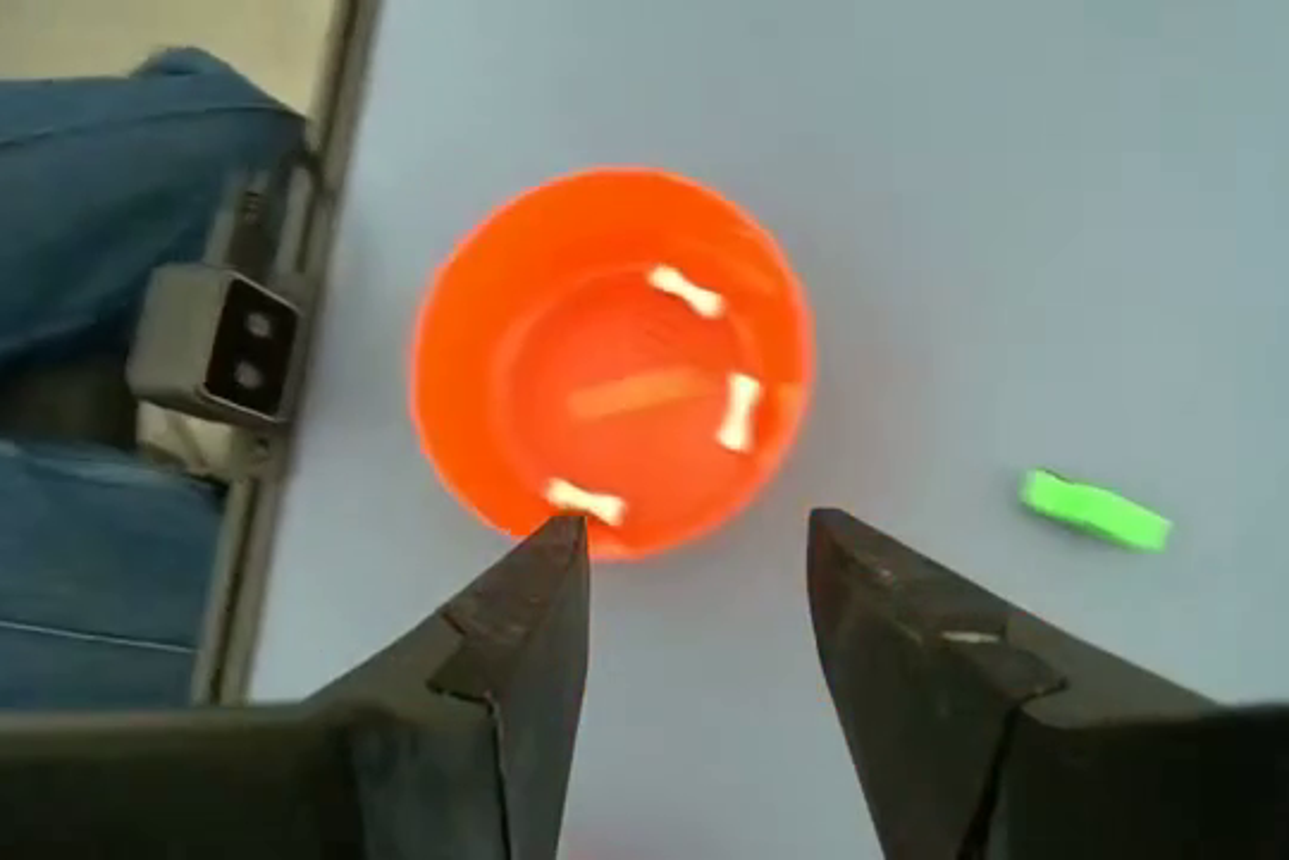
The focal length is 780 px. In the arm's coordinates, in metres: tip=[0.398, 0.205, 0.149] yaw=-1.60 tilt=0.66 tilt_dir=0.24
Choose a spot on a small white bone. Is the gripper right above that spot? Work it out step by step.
Small white bone: pixel (664, 278)
Going straight down, the gripper lands at: (749, 605)
Error right in the picture ≈ -0.023 m
Error up in the picture ≈ 0.108 m
Picture right, in the arm's axes = (cos(yaw), sin(yaw)) = (cos(-1.60), sin(-1.60)) = (-0.029, -1.000)
Picture up, in the arm's axes = (-sin(yaw), cos(yaw)) = (1.000, -0.029)
Move = error right * picture right + error up * picture up = -0.023 * (-0.029, -1.000) + 0.108 * (1.000, -0.029) = (0.109, 0.020) m
Target = tip + move = (0.398, 0.205) + (0.109, 0.020) = (0.507, 0.225) m
Distance to move = sqrt(0.109^2 + 0.020^2) = 0.111 m
Lined up (within 0.02 m)? 0.111 >= 0.02, so no
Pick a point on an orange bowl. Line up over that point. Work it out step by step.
Orange bowl: pixel (574, 366)
Going straight down, the gripper lands at: (749, 605)
Error right in the picture ≈ -0.056 m
Error up in the picture ≈ 0.080 m
Picture right, in the arm's axes = (cos(yaw), sin(yaw)) = (cos(-1.60), sin(-1.60)) = (-0.029, -1.000)
Picture up, in the arm's axes = (-sin(yaw), cos(yaw)) = (1.000, -0.029)
Move = error right * picture right + error up * picture up = -0.056 * (-0.029, -1.000) + 0.080 * (1.000, -0.029) = (0.082, 0.054) m
Target = tip + move = (0.398, 0.205) + (0.082, 0.054) = (0.480, 0.259) m
Distance to move = sqrt(0.082^2 + 0.054^2) = 0.098 m
Lined up already (within 0.02 m)? 0.098 >= 0.02, so no
